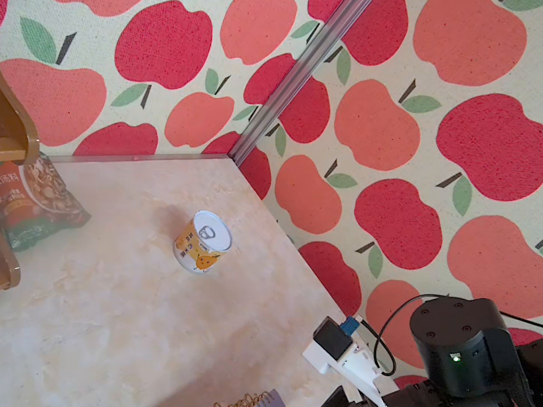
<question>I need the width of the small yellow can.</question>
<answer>Roughly 9.1cm</answer>
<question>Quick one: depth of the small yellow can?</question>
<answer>Roughly 56.4cm</answer>
